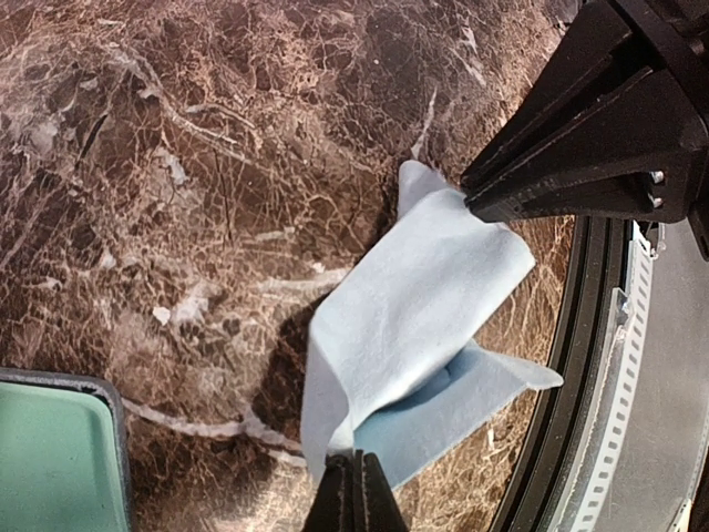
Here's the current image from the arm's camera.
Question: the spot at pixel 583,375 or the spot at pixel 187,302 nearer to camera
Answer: spot at pixel 187,302

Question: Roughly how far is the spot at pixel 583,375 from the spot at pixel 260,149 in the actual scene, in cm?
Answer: 21.3

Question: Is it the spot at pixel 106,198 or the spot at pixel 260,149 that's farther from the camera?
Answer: spot at pixel 260,149

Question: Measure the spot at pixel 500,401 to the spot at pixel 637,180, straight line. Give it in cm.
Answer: 8.8

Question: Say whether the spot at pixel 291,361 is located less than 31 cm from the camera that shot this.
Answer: yes

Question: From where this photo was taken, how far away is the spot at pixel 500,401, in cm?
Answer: 10.4

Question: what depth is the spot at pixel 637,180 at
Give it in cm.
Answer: 10.0

